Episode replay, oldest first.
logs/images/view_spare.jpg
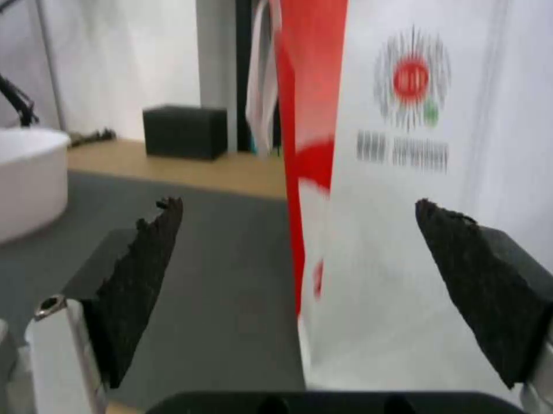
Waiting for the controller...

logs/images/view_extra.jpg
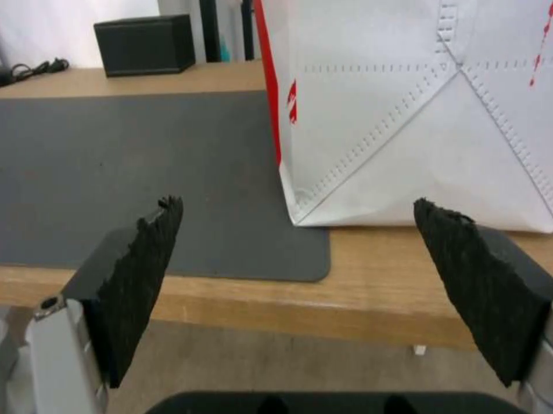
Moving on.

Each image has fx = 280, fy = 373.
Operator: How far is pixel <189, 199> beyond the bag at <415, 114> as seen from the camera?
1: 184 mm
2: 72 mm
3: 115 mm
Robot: 3
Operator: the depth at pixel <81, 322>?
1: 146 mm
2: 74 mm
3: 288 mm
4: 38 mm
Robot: 2
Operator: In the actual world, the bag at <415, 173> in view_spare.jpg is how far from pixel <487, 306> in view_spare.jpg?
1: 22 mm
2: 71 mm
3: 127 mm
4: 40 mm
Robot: 3
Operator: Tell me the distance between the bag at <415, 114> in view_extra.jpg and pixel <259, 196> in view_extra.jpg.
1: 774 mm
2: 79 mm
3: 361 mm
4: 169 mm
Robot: 4
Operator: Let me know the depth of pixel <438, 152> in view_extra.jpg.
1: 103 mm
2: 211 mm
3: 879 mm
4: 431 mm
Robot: 2
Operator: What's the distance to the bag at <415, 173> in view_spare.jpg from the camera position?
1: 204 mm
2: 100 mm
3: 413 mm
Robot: 1
